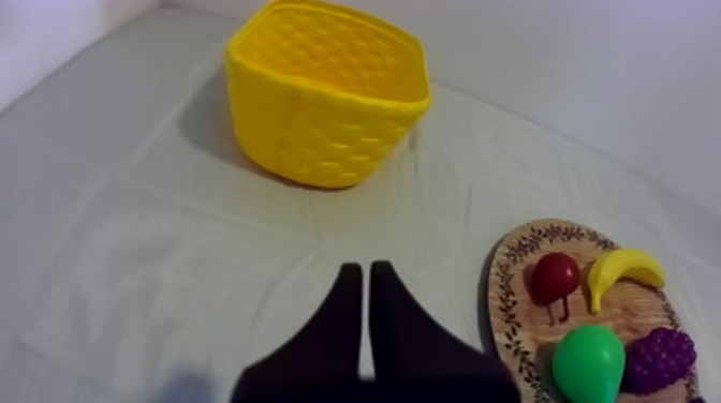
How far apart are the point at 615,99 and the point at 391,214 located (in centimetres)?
51.9

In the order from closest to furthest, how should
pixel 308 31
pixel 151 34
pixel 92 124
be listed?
pixel 92 124 < pixel 308 31 < pixel 151 34

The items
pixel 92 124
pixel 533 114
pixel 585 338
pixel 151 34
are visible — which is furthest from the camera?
pixel 533 114

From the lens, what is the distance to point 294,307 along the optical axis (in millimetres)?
316

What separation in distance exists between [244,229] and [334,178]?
101mm

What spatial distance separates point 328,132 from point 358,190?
0.337 ft

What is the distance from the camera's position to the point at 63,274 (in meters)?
0.266

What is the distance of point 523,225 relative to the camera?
44.5 cm

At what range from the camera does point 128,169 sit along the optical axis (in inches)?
14.24

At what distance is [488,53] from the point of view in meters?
0.633

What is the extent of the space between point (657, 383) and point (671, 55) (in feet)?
1.885

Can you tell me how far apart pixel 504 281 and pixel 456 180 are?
0.513ft

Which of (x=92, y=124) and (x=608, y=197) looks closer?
(x=92, y=124)

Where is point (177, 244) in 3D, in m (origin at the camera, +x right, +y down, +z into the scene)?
(-0.153, 0.034, 0.324)

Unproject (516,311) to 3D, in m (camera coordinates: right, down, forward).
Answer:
(0.147, 0.100, 0.362)

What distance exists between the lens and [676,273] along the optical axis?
493 mm

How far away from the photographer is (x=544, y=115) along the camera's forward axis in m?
0.681

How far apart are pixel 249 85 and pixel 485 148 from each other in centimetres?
36.8

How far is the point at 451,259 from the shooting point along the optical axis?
401 mm

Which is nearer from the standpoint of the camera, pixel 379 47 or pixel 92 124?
pixel 92 124

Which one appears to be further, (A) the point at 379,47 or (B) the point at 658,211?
(B) the point at 658,211

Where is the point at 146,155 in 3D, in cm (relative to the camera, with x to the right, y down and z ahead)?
(-21.7, -5.0, 38.1)

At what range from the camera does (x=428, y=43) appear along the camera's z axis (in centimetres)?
64.0
